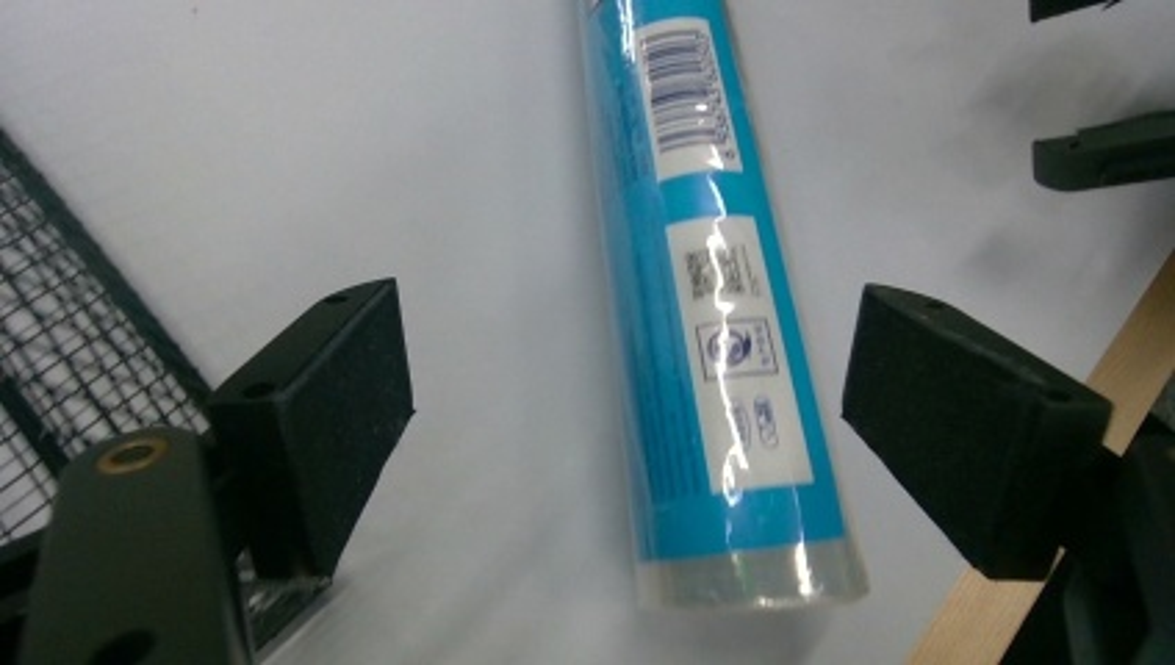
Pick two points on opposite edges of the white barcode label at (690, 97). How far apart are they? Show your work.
Real span ≈ 2.4 cm
Endpoints: (647, 105), (723, 91)
Apparent span = √((723 - 647)² + (105 - 91)²) = 77 px
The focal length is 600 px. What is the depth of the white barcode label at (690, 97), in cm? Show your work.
Distance from the camera = focal length × real span / apparent span = 600 × 2.4 / 77 = 18.7 cm
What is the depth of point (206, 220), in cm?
22.7
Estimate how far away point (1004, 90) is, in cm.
27.7
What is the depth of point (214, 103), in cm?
24.7
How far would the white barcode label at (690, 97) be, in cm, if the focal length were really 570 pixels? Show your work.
Distance from the camera = focal length × real span / apparent span = 570 × 2.4 / 77 = 17.8 cm
